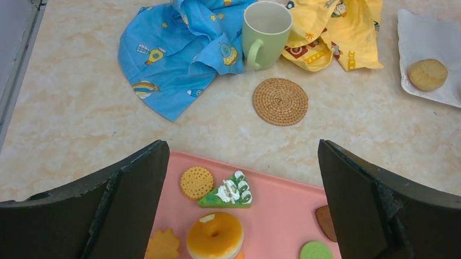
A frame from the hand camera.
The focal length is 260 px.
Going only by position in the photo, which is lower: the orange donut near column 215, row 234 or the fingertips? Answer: The orange donut near column 215, row 234
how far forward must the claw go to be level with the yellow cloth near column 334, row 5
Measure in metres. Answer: 0.386 m
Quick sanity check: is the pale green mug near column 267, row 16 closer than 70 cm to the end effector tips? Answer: Yes
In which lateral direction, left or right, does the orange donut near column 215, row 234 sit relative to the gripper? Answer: Left
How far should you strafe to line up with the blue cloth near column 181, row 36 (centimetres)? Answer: Left by 11.7 cm
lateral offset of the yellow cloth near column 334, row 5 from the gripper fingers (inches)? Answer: Right by 6.7 in
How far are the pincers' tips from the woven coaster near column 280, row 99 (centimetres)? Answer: 32.9 cm
